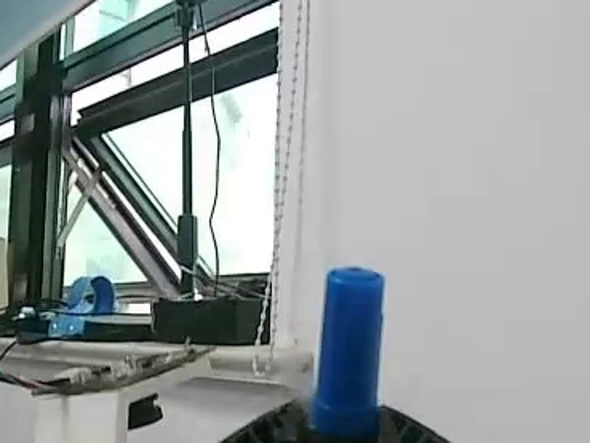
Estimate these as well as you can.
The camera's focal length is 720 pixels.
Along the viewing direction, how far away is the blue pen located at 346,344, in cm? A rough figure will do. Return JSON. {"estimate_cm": 12}
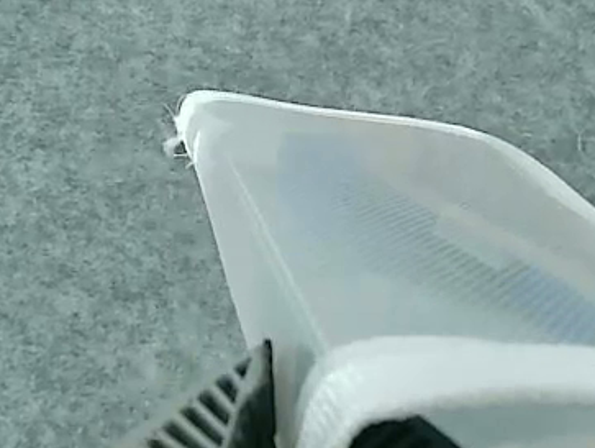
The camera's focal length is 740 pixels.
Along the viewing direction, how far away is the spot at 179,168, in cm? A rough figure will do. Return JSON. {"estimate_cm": 27}
